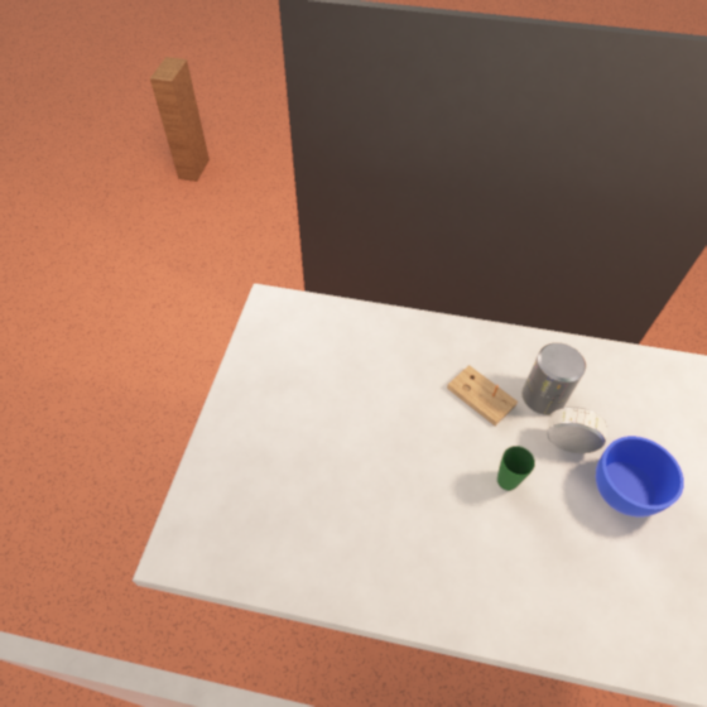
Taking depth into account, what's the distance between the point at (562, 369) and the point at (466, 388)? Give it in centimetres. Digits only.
16
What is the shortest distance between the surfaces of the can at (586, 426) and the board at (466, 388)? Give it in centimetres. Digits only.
6
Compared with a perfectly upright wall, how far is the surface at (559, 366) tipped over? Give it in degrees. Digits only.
90
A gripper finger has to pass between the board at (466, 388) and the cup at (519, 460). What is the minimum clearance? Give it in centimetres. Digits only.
8
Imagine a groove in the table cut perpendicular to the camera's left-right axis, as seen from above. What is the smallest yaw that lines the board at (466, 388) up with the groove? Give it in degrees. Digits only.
45
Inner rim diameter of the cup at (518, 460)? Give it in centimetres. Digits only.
5
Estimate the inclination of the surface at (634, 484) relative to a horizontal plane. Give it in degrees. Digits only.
0
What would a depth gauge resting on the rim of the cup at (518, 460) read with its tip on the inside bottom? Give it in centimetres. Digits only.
7
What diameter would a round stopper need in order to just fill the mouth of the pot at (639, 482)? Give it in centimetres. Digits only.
10
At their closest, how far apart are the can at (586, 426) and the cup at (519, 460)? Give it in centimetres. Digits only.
7
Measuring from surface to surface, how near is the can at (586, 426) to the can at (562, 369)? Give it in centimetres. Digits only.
2
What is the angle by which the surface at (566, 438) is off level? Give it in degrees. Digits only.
90
